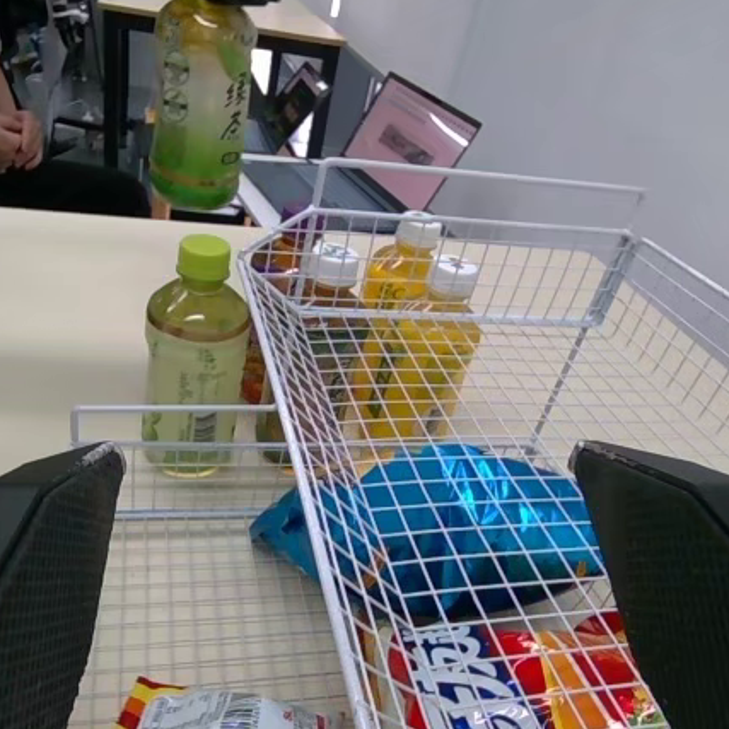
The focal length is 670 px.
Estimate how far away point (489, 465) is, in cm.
31.7
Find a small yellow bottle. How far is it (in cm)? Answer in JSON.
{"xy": [414, 362], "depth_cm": 41.4}
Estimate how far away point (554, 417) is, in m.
0.522
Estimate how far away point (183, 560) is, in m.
0.378
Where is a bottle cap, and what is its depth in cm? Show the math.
Position in the image: (205, 253)
Opposite edges: (204, 234), (204, 280)
Apparent size = 280 − 234 = 46 px
True size ≈ 2.7 cm
Distance from the camera = focal length × true size / apparent size = 670 × 2.7 / 46 = 39.3 cm
